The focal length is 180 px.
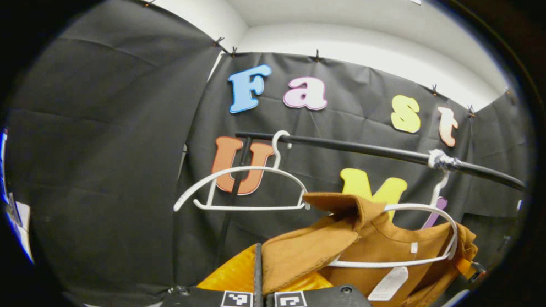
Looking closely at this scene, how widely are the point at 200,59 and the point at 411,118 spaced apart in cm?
125.5

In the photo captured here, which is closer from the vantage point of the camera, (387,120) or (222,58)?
(387,120)

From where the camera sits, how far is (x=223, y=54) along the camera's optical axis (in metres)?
1.028

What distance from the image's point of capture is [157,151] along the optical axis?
70.9 centimetres

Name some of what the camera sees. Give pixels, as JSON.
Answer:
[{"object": "unreadable white tag", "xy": [388, 283]}]

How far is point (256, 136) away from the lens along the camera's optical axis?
42.0 centimetres

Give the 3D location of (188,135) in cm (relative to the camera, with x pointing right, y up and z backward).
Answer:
(-46.2, 12.3, -88.7)

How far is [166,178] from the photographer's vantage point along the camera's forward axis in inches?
29.57

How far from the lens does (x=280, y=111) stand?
881 millimetres

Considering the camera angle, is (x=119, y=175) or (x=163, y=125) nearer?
(x=119, y=175)

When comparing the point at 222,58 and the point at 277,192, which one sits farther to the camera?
the point at 222,58

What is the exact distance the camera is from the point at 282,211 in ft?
2.527

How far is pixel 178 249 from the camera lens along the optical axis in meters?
0.765

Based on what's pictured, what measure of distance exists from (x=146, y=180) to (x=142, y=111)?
0.370 metres

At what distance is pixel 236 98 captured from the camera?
929mm

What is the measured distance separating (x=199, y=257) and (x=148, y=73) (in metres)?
1.173

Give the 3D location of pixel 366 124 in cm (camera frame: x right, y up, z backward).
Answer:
(45.7, 16.8, -76.4)

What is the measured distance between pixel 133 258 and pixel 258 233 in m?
0.709
